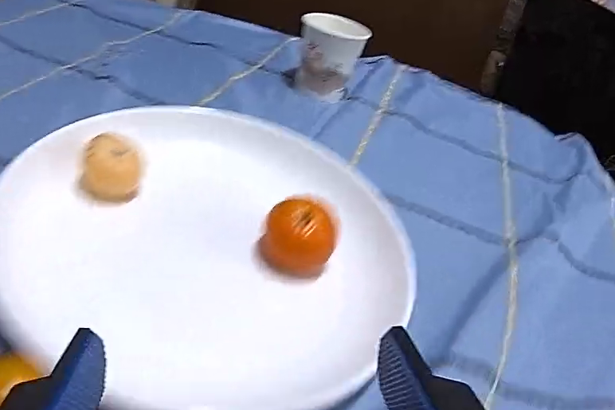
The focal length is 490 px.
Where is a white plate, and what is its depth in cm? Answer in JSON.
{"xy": [216, 341], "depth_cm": 25.6}
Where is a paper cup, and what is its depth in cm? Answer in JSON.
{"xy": [331, 39], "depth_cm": 47.6}
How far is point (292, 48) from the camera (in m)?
0.631
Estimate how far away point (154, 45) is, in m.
0.567
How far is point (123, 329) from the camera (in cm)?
24.9
